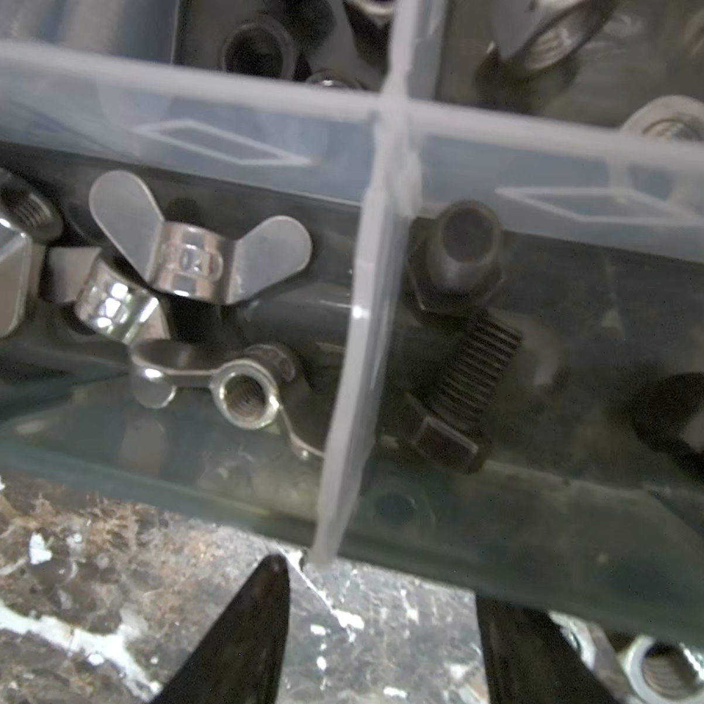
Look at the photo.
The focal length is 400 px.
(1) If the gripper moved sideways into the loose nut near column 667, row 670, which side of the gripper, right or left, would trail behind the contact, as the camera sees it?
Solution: left
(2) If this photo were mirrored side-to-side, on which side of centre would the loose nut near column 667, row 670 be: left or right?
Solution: left
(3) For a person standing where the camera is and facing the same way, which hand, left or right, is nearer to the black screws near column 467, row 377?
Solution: right
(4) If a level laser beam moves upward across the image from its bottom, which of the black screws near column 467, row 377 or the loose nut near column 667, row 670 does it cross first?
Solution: the loose nut
